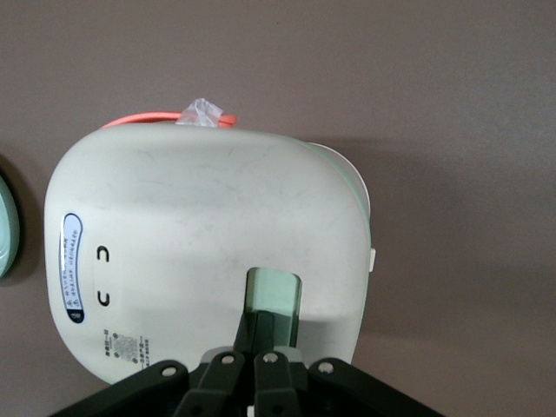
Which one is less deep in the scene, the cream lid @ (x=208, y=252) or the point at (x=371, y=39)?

The cream lid @ (x=208, y=252).

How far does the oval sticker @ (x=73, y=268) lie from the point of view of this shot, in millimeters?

177 millimeters.

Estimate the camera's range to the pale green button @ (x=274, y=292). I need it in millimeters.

149 millimeters.

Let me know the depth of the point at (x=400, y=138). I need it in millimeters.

293 millimeters.

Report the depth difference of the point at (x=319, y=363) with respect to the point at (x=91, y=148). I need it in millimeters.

-59 millimeters.

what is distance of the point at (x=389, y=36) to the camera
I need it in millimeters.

283 millimeters.

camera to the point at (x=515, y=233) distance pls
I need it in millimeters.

280 millimeters.

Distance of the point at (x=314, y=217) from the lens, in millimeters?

142 millimeters.

